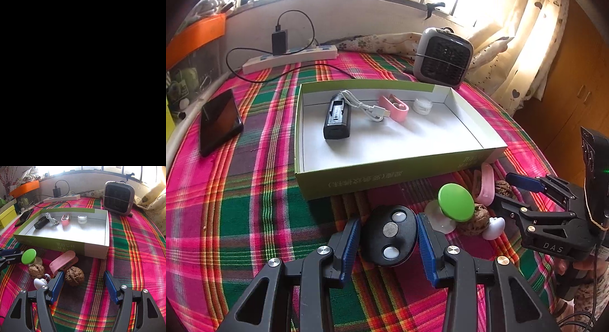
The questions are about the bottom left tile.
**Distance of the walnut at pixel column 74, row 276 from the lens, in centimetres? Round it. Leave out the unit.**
10

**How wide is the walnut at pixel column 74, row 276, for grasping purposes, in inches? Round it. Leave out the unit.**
1

